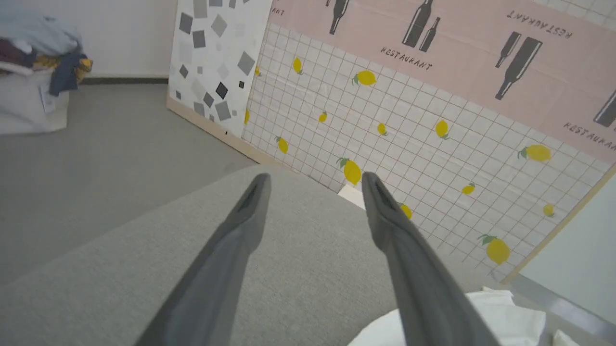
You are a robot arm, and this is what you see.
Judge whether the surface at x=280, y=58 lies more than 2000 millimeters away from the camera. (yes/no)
no

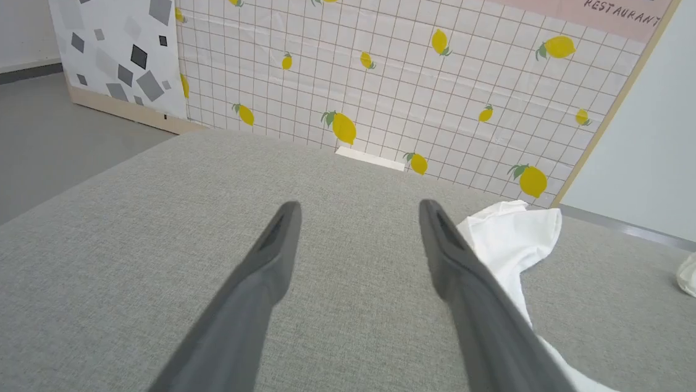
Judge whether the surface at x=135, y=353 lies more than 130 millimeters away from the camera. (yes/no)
yes

